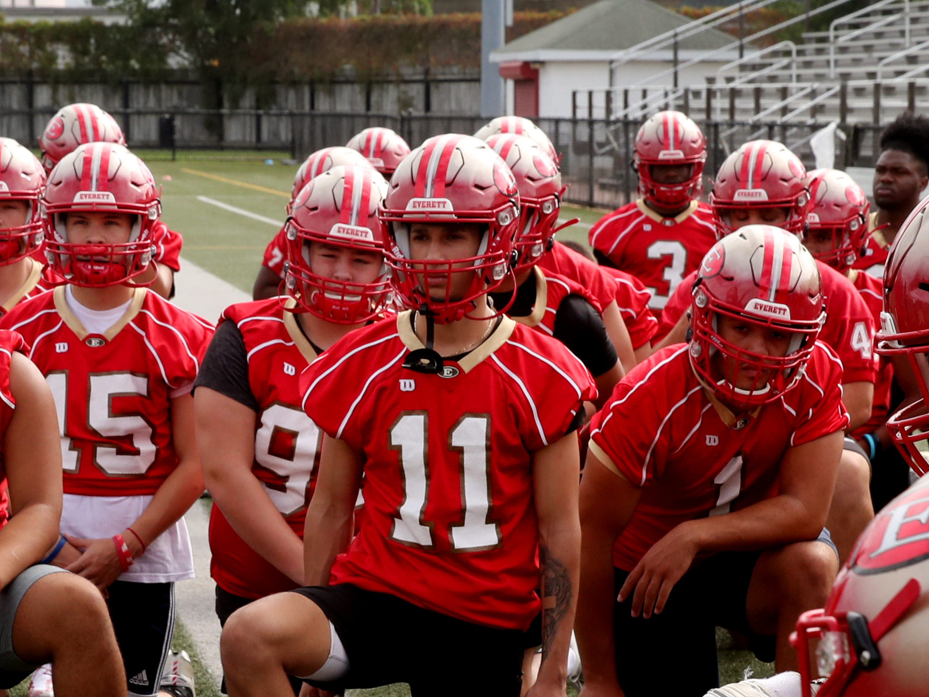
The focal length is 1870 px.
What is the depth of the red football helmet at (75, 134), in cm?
748.0
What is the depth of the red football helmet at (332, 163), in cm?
604.7
